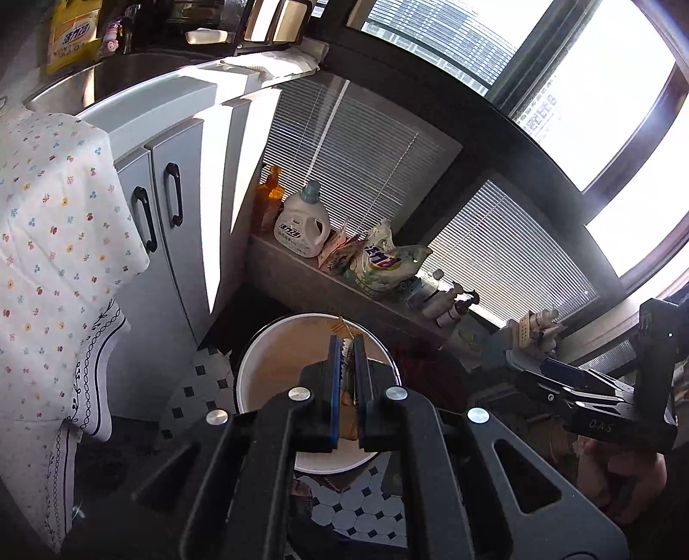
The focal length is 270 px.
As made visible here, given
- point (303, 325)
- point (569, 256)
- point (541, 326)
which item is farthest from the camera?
point (541, 326)

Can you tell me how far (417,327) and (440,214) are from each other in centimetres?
40.2

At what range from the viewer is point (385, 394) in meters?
0.078

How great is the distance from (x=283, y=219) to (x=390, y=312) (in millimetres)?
460

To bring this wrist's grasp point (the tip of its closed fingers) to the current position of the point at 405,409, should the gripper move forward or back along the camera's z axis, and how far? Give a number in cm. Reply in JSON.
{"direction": "back", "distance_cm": 6.2}

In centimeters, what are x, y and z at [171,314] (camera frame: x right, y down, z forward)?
(-39.2, 8.7, 50.7)

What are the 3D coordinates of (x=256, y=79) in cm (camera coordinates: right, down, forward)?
(-13.8, -30.9, 31.6)

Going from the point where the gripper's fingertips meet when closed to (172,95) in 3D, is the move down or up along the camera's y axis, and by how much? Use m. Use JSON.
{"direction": "up", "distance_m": 0.242}

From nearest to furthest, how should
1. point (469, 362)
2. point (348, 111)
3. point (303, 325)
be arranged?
point (303, 325), point (348, 111), point (469, 362)

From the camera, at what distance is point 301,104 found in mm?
582

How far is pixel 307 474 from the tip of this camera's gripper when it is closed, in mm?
260

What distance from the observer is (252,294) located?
1.067m

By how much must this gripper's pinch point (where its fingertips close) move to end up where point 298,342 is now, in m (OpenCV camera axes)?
(-0.076, 0.077, 0.305)

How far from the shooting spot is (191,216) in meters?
0.410

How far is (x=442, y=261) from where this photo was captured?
824 millimetres

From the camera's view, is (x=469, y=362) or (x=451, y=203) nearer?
(x=451, y=203)

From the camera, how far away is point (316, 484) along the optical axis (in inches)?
30.27

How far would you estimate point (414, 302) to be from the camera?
2.870 feet

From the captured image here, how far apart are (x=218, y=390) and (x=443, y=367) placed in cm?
89.1

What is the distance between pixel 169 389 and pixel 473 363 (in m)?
1.120

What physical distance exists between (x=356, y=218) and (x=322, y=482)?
0.747m

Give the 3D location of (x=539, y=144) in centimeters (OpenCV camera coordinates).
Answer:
(48.7, -32.8, 46.4)

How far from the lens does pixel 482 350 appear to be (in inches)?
35.84

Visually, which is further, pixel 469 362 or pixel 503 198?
pixel 469 362

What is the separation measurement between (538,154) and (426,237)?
0.415 meters

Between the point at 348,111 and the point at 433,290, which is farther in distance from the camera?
the point at 433,290

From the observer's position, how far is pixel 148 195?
0.882ft
